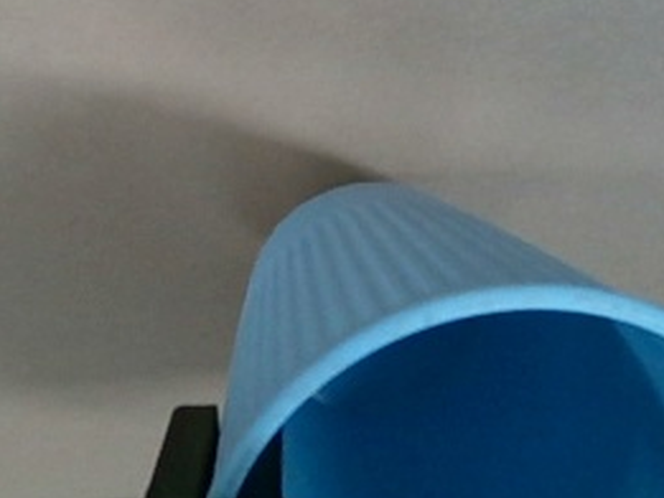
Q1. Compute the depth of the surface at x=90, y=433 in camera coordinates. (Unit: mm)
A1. about 242 mm

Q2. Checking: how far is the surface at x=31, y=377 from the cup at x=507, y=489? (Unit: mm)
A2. about 110 mm

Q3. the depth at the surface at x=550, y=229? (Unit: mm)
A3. about 239 mm

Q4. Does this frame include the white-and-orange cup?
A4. no

